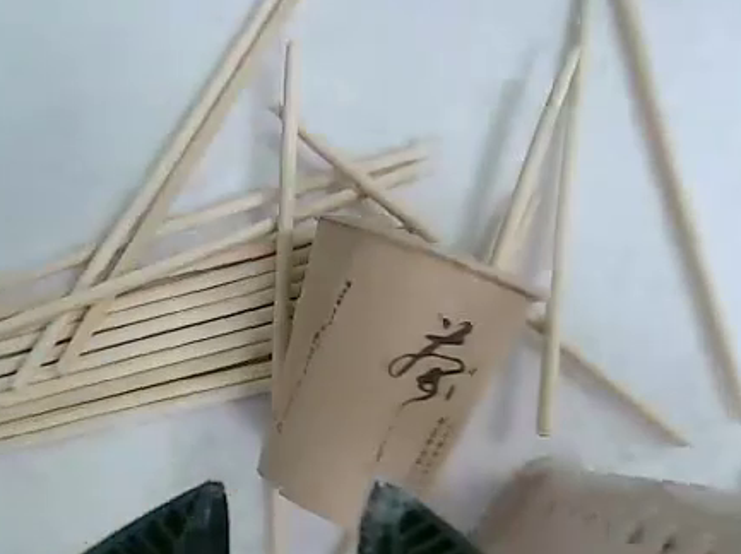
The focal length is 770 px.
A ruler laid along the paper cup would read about 8 cm.
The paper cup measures 5 cm across.
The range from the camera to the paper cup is 21 cm.
